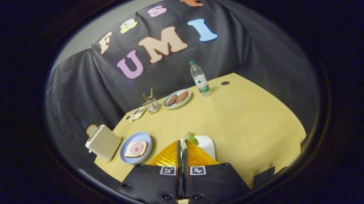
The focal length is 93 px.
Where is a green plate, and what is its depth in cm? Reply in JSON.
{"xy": [186, 100], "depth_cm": 55.6}
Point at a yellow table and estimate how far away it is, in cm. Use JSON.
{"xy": [241, 118], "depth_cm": 29.1}
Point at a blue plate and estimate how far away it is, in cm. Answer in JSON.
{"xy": [127, 146], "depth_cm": 37.9}
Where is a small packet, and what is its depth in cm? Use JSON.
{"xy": [137, 113], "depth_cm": 73.4}
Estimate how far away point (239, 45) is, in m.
0.54
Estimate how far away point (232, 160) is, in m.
0.18
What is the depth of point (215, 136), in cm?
28.2
